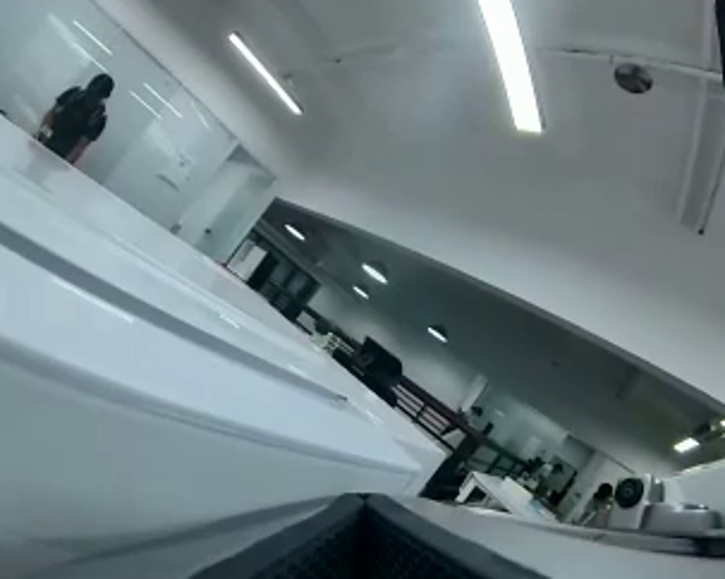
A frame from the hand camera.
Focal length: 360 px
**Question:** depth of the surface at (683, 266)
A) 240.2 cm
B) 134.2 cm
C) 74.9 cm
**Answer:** A)

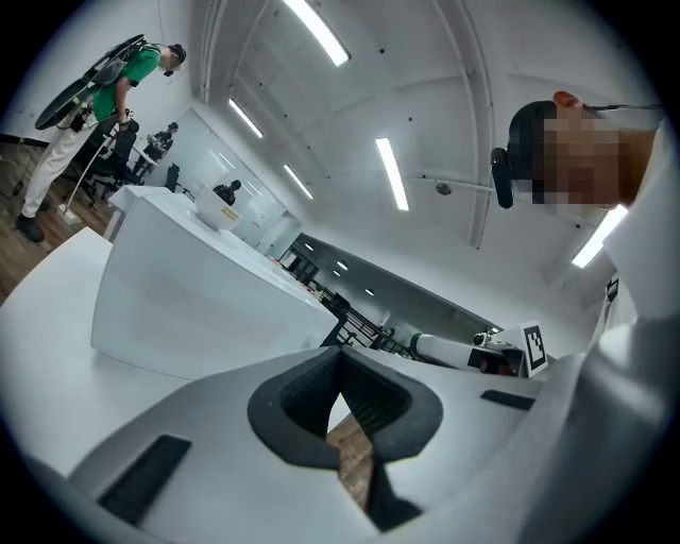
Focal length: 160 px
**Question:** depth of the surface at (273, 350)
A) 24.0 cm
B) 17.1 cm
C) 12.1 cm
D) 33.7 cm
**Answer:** D)

